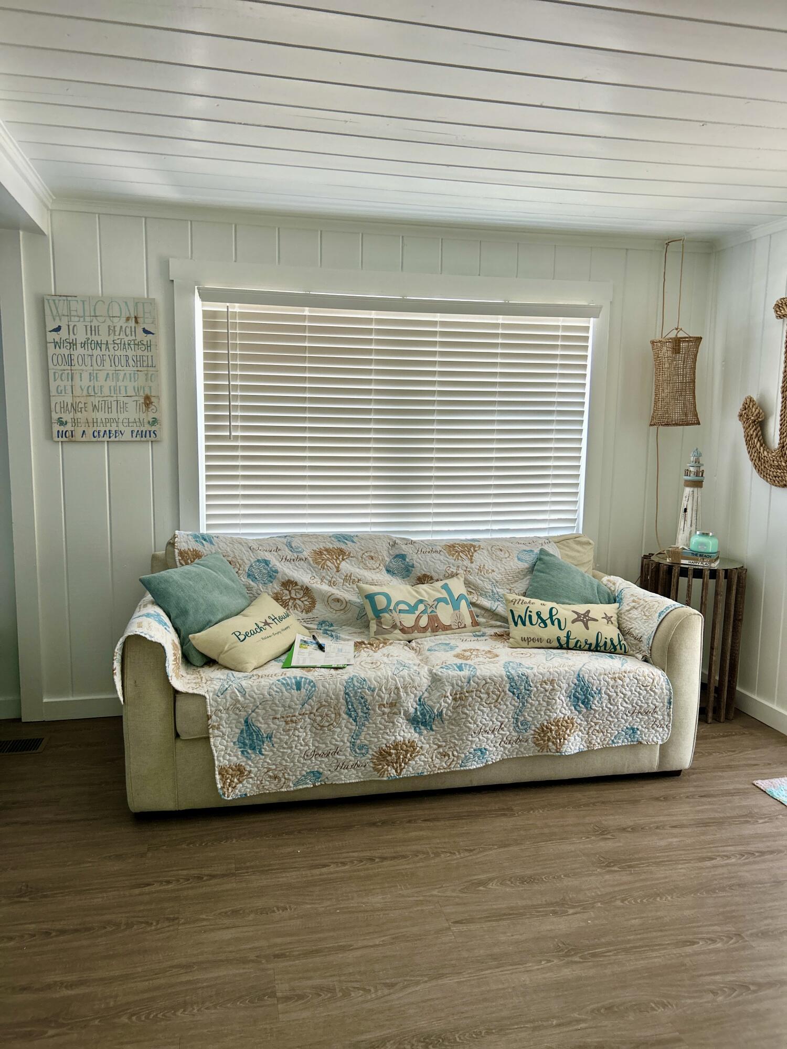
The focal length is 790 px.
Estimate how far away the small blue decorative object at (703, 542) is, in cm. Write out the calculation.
Endpoints: (689, 544), (718, 544)
Actual span ≈ 13.3 cm
Span in pixels = 718 - 689 = 29 px
Distance = focal length × actual span / span in pixels = 790 × 13.3 / 29 = 362.3 cm
